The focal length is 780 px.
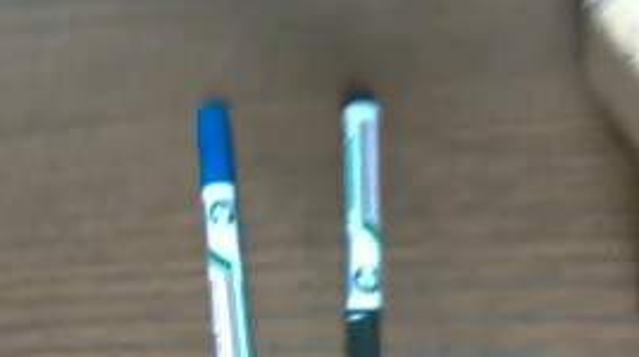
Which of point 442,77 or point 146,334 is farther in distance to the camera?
point 442,77

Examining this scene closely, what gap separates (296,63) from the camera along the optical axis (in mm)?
377

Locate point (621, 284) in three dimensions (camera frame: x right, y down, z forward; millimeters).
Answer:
(131, 46, 336)

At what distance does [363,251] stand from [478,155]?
0.071 m

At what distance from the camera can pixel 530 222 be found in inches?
13.64

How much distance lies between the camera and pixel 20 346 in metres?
0.349

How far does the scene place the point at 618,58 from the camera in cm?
33.7

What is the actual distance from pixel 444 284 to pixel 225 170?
11.1cm

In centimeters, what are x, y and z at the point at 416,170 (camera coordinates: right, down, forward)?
(4.4, -0.3, 35.7)

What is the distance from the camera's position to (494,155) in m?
0.356

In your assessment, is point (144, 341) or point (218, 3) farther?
point (218, 3)

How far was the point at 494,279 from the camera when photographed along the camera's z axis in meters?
0.341

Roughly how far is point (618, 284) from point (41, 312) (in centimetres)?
26.0

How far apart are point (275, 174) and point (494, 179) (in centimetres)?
10.0

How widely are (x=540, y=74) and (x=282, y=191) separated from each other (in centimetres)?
13.1

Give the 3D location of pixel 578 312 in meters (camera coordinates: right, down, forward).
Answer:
(0.112, 0.059, 0.334)

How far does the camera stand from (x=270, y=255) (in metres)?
0.352

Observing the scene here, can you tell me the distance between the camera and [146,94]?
0.379 m

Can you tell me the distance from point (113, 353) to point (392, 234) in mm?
137

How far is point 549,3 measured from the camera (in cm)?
37.4

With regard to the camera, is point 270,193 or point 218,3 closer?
point 270,193
